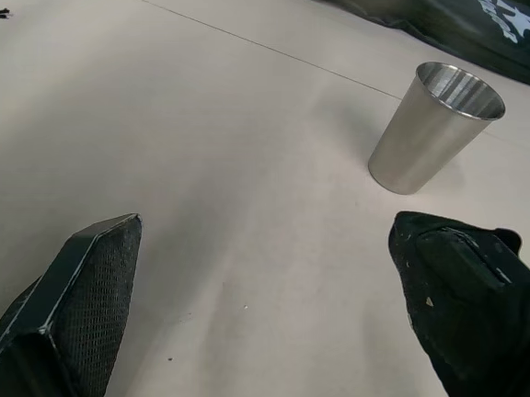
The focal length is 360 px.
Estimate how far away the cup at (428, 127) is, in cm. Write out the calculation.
True span ≈ 5.4 cm
Edges: (403, 99), (454, 157)
Apparent span = sqrt((454 - 403)^2 + (157 - 99)^2) = 77 px
Distance from the camera = focal length * true span / apparent span = 360 * 5.4 / 77 = 25.2 cm
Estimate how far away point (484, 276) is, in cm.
6.5
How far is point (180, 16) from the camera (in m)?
0.375
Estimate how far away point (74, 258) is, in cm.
6.9
